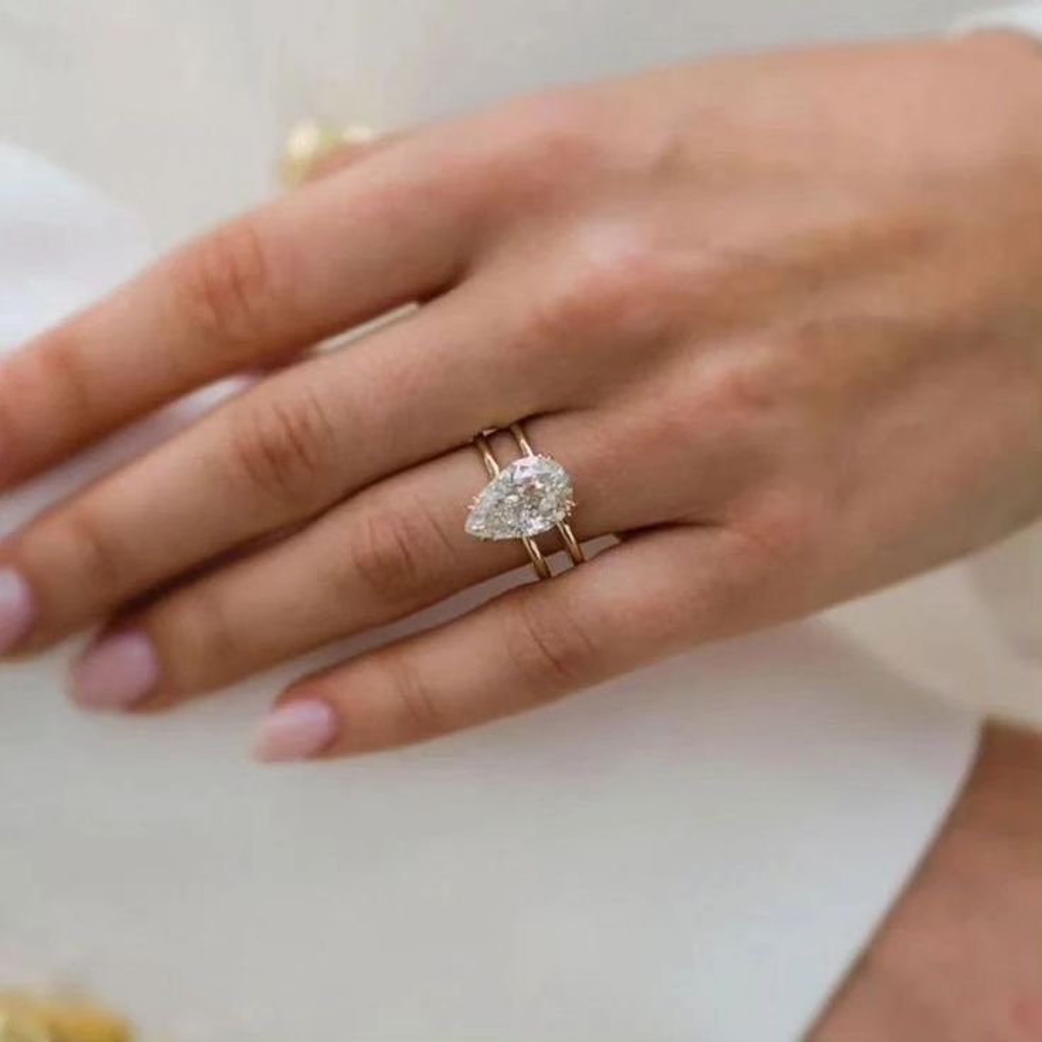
<question>Tell me the distance from the camera to the ring at 524,501. Reply in plain English.</question>
<answer>Along the camera's viewing axis, the ring at 524,501 is 27.4 cm out.</answer>
<question>Tell me how far into the scene the surface at 227,848 sits, measured from the camera. Reply in plain English.</question>
<answer>From the lens, the surface at 227,848 is about 27.5 cm away.</answer>
<question>Please report the distance between the lens and the surface at 811,700. Reply in plain English.</question>
<answer>From the look of it, the surface at 811,700 is 29.4 cm from the camera.</answer>
<question>distance the ring at 524,501 and the gold band at 559,525
Reply in plain English.</question>
<answer>The Euclidean distance from the ring at 524,501 to the gold band at 559,525 measures 0.6 cm.</answer>
<question>the depth at the surface at 695,404? Reply in plain English.</question>
<answer>From the look of it, the surface at 695,404 is 28.0 cm from the camera.</answer>
